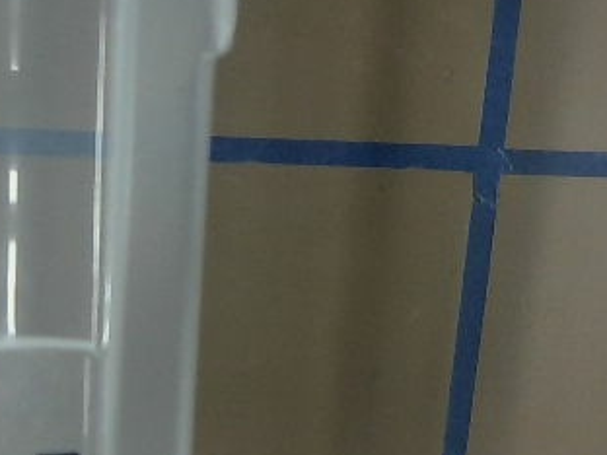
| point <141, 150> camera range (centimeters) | 33.1 |
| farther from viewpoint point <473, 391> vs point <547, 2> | point <473, 391> |
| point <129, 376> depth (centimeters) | 36.3 |
